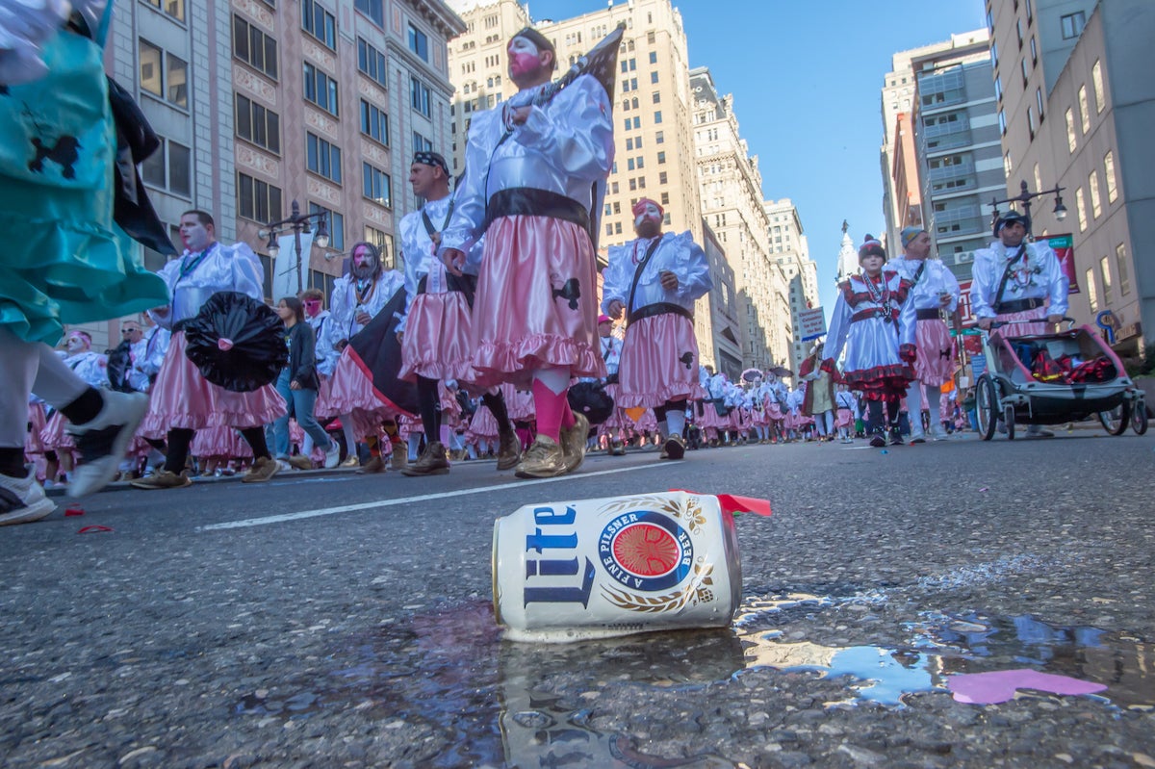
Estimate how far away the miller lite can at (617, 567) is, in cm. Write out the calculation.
Opposite edges: (492, 578), (739, 554)
True span ~ 31.1 cm
Span in pixels = sqrt((739 - 492)**2 + (578 - 554)**2) = 248 px
Focal length ~ 880 px
Distance from the camera = focal length * true span / span in pixels = 880 * 31.1 / 248 = 110.4 cm
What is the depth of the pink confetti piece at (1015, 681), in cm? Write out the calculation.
Opposite edges: (952, 698), (1104, 685)
True span ~ 13.9 cm
Span in pixels = sqrt((1104 - 952)**2 + (698 - 685)**2) = 153 px
Distance from the camera = focal length * true span / span in pixels = 880 * 13.9 / 153 = 79.9 cm
